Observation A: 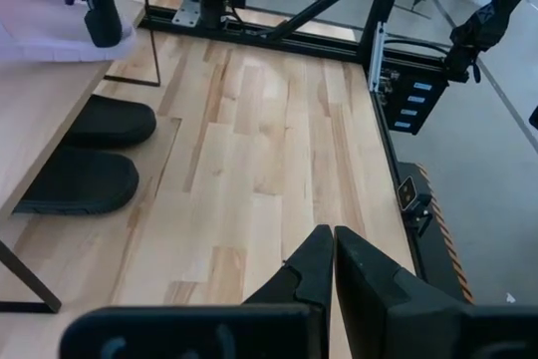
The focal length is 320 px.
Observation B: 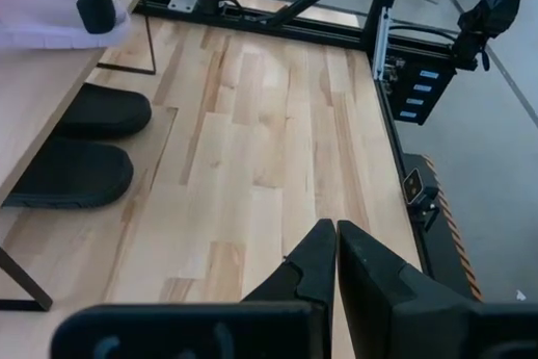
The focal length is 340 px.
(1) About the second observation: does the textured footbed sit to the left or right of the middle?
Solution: left
